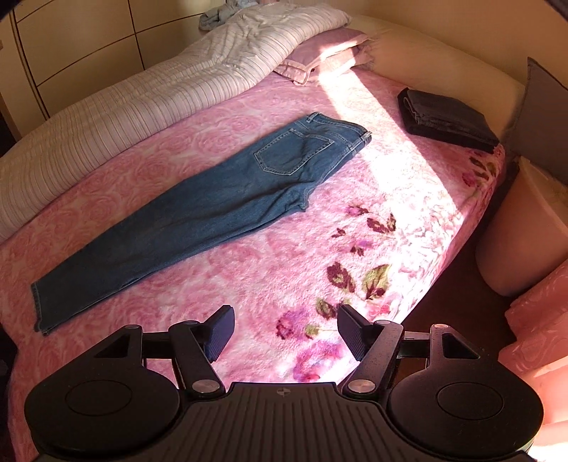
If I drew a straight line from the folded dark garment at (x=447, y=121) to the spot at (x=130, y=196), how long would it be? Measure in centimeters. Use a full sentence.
The spot at (x=130, y=196) lies at a distance from the folded dark garment at (x=447, y=121) of about 97.9 cm.
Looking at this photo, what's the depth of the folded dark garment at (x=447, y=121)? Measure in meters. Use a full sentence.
The range from the camera to the folded dark garment at (x=447, y=121) is 0.644 m.
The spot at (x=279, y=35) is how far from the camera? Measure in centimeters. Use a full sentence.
The range from the camera to the spot at (x=279, y=35) is 77.6 cm.
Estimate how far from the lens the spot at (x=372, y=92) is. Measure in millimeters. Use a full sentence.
The camera is separated from the spot at (x=372, y=92) by 887 mm.
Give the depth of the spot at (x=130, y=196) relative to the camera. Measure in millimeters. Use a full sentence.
The spot at (x=130, y=196) has a depth from the camera of 616 mm.
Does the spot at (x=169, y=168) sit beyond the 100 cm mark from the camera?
No
